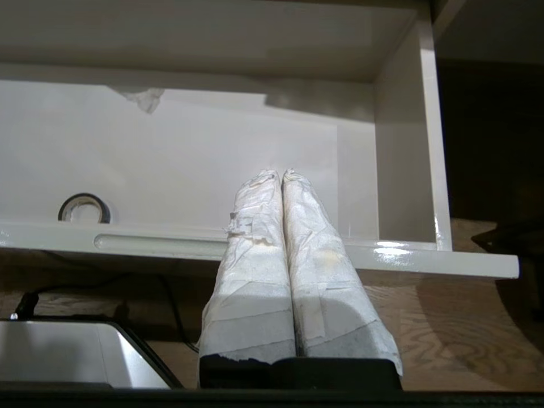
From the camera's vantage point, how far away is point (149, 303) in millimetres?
820

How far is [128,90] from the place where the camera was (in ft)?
1.703

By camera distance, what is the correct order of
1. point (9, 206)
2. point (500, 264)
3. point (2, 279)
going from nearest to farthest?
point (500, 264)
point (9, 206)
point (2, 279)

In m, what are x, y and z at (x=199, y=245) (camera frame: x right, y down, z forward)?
(-0.057, 0.032, 0.284)

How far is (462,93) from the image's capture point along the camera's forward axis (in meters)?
1.015

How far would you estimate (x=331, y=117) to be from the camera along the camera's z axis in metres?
0.532

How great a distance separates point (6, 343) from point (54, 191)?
0.274 metres

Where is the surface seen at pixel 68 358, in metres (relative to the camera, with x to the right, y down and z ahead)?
(-0.317, 0.241, 0.543)

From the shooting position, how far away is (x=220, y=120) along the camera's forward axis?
0.518m

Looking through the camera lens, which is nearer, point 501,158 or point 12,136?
point 12,136

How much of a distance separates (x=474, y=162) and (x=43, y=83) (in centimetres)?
96.9

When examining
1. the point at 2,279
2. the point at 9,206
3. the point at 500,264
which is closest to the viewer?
the point at 500,264

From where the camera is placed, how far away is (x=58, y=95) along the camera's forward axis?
0.509 meters

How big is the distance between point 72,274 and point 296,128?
2.112 feet

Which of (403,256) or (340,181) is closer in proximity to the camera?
(403,256)

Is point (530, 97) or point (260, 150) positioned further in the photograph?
point (530, 97)

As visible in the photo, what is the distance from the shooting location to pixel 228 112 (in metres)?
0.522

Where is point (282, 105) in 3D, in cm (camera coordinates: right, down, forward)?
(1.4, -14.3, 53.1)

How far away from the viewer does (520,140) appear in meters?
0.990

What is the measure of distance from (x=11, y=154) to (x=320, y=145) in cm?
43.2

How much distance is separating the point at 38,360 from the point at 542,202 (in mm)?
1147

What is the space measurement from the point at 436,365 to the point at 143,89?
0.829 meters

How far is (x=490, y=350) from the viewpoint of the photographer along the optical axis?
0.857 metres
